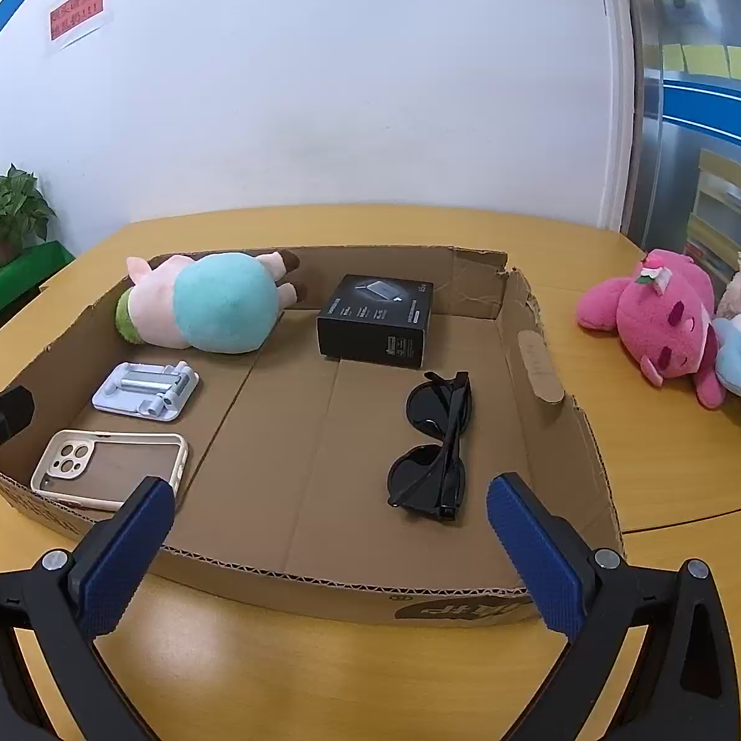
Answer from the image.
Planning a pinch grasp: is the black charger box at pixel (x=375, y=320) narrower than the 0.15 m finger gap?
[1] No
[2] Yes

[2] Yes

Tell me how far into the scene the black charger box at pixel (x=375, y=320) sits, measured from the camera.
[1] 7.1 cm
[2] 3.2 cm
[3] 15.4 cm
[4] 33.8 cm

[4] 33.8 cm

